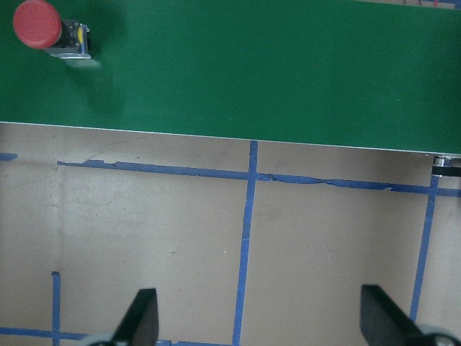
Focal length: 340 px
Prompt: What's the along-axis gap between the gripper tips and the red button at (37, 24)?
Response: roughly 14.9cm

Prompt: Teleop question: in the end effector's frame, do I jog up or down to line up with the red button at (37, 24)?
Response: up

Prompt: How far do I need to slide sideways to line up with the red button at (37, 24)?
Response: left: 18.2cm

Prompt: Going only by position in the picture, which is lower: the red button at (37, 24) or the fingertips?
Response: the fingertips

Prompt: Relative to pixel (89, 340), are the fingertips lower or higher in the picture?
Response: higher

